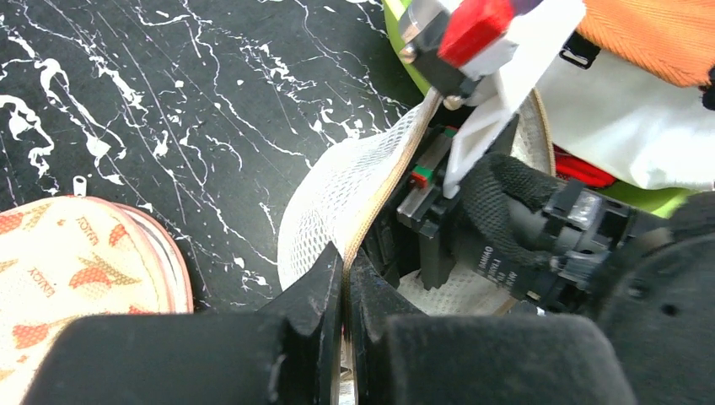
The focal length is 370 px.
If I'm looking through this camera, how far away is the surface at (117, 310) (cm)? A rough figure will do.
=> About 24 cm
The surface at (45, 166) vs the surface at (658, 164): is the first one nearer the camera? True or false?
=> False
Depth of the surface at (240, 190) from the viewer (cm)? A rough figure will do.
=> About 29 cm
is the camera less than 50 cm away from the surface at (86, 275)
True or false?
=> True
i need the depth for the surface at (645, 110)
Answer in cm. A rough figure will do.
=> About 22 cm
